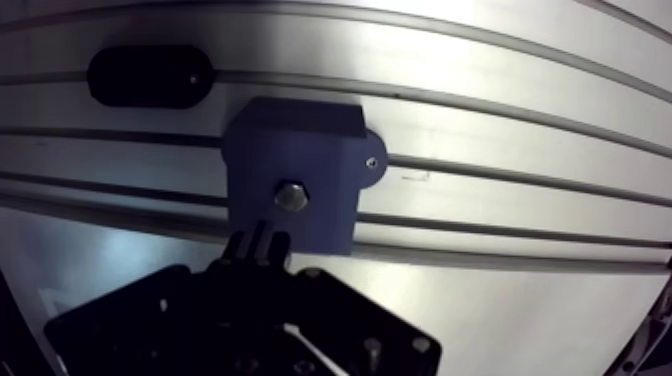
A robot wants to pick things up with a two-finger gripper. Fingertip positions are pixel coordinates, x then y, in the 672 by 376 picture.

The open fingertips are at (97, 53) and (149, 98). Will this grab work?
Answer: No

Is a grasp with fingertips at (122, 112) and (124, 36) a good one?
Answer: Yes

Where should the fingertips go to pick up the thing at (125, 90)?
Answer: [[146, 120], [150, 27]]

